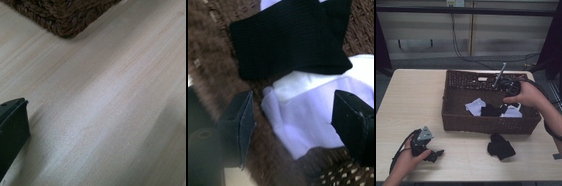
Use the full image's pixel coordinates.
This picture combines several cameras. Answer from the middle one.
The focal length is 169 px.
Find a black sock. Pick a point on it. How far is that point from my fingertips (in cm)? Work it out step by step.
Where the fingertips would meet: pixel (291, 102), depth ≈ 11.2 cm
Black sock: pixel (293, 38), depth ≈ 17.9 cm
Ahead = object depth - fingertip depth = 17.9 - 11.2 = 6.7 cm
Right of the fingertips ≈ 0.7 cm
Down from the fingertips ≈ -6.5 cm
Straight-line distance = sqrt(ahead^2 + right^2 + down^2) = sqrt(6.7^2 + 0.7^2 + (-6.5)^2) = 9.4 cm
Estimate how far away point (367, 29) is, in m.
0.195
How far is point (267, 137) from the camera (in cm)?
17.5
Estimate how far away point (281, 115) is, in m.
0.205
